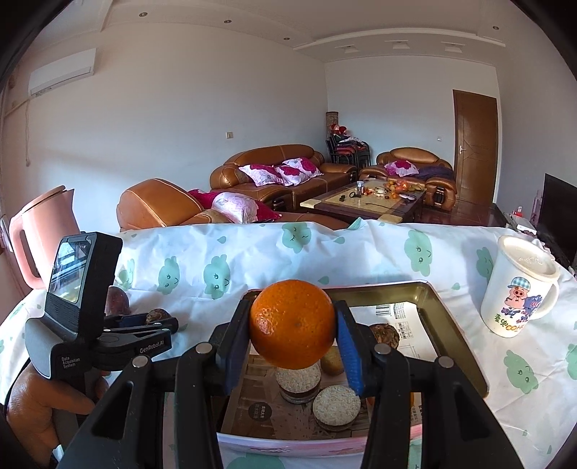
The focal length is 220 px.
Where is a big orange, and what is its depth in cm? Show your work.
Location: (291, 328)
Opposite edges: (249, 321), (335, 327)
Apparent size = sqrt((335 - 249)^2 + (327 - 321)^2) = 86 px
True size: about 4.0 cm
Depth = focal length * true size / apparent size = 220 * 4.0 / 86 = 10.2 cm
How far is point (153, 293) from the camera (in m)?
0.29
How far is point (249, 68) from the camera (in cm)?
238.2
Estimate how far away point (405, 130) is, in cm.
326.8
